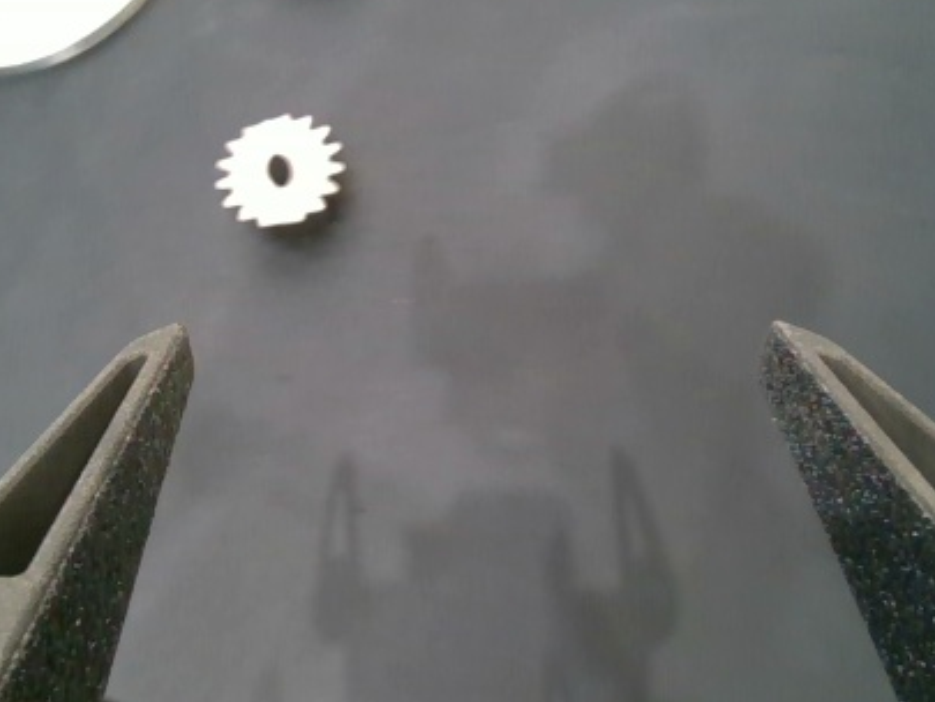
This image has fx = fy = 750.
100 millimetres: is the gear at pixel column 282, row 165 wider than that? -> no
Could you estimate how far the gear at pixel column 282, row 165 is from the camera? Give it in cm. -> roughly 28.4 centimetres
